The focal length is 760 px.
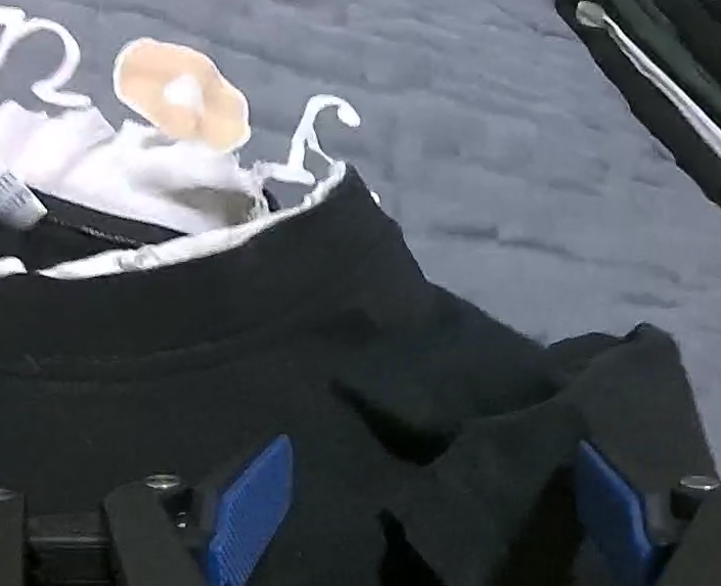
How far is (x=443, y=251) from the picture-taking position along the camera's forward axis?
0.308m

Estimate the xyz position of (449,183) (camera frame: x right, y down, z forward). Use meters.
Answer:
(0.040, -0.050, 0.346)

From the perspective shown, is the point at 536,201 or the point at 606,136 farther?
the point at 606,136

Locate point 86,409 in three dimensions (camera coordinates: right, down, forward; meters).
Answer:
(-0.060, 0.025, 0.158)

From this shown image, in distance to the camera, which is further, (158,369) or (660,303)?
(660,303)

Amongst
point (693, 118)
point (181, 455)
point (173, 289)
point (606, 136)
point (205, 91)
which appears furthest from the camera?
point (693, 118)

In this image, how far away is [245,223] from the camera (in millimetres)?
219

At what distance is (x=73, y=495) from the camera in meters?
0.140

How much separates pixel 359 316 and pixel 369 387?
0.022m

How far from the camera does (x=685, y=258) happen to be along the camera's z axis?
1.489ft

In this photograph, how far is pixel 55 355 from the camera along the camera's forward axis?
0.530ft

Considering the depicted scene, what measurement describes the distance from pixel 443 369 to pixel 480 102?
0.256 m

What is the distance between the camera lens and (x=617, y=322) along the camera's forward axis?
348 mm

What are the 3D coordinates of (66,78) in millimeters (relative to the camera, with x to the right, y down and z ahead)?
(-101, -71, 240)

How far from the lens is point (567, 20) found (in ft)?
2.574

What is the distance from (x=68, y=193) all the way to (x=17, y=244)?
0.083 feet

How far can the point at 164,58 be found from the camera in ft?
0.919

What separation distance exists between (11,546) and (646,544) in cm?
7.9

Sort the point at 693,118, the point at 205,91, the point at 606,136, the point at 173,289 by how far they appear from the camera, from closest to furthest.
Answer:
1. the point at 173,289
2. the point at 205,91
3. the point at 606,136
4. the point at 693,118

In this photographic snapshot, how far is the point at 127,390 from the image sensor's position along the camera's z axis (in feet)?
0.550

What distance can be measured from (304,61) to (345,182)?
0.146m

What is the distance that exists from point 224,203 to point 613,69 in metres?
0.620

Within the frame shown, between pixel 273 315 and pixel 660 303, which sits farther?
pixel 660 303
